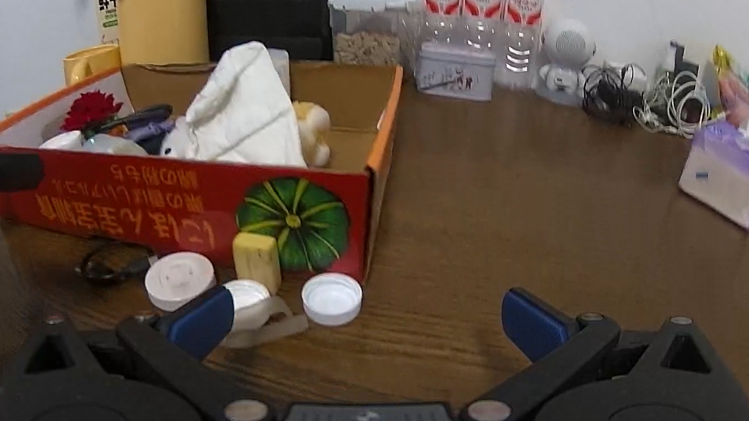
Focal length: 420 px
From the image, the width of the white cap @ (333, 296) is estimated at 2.9 centimeters.
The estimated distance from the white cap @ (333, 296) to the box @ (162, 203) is 10.5 centimeters.
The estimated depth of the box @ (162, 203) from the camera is 20.6 centimeters.
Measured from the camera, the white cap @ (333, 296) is 20.1 centimeters away.
